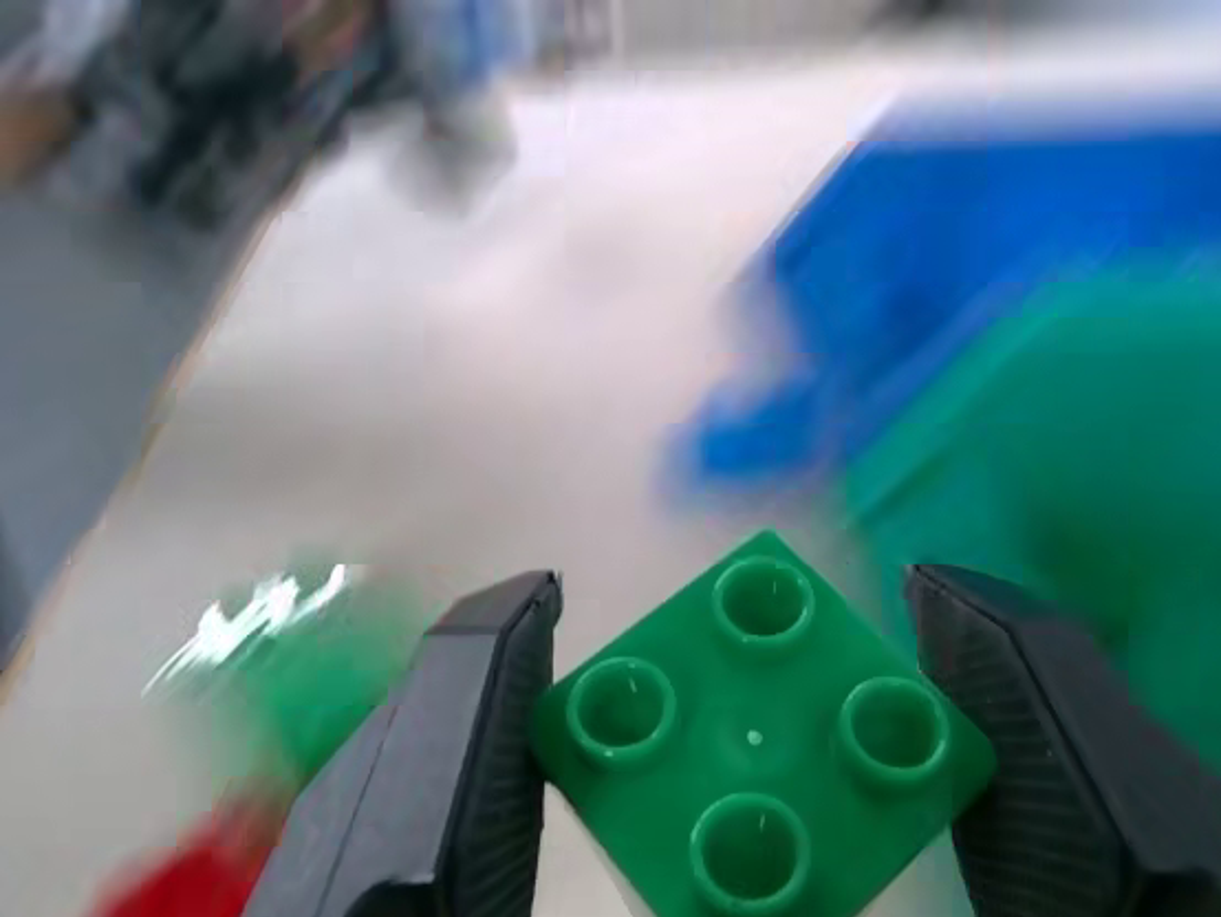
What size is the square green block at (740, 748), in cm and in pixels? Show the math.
Real size ~ 3.2 cm
Opposite edges: (630, 628), (876, 896)
Apparent size = sqrt((876 - 630)**2 + (896 - 628)**2) = 364 px
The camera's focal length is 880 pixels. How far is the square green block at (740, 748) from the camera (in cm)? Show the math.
Depth = focal length * real size / apparent size = 880 * 3.2 / 364 = 7.7 cm
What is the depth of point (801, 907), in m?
0.069
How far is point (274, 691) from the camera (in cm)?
19.0
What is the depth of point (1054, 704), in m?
0.067
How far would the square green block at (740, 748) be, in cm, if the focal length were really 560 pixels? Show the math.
Depth = focal length * real size / apparent size = 560 * 3.2 / 364 = 4.9 cm
